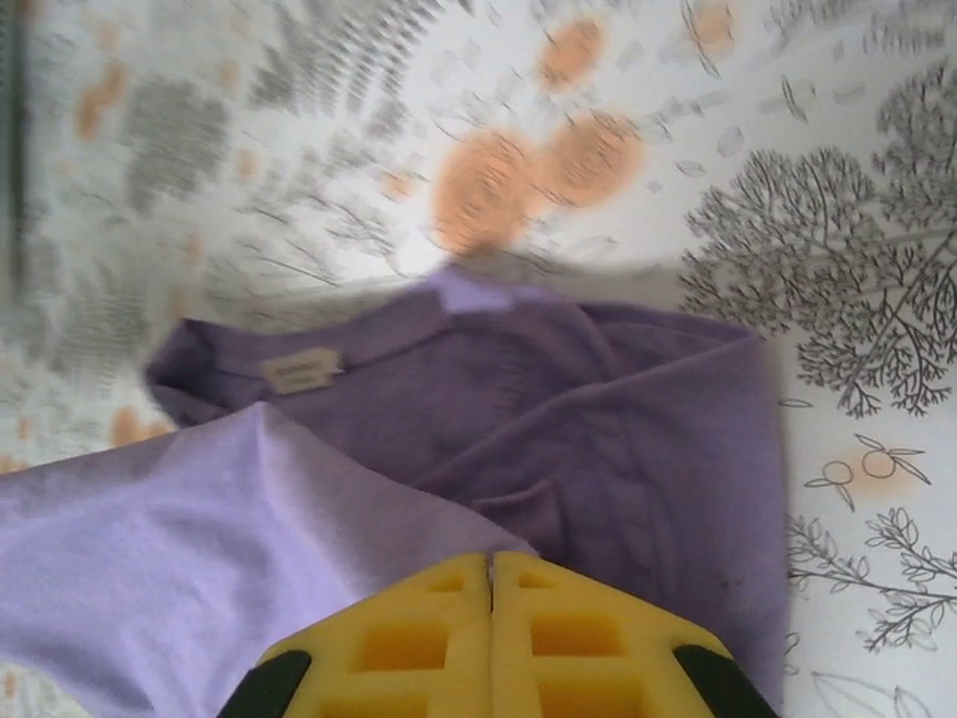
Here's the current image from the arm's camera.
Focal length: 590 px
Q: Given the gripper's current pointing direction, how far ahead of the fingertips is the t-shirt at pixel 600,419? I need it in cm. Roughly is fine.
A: 8cm
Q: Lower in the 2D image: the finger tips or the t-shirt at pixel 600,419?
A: The finger tips
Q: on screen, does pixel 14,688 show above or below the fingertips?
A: Below
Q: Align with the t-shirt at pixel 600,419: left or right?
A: Right
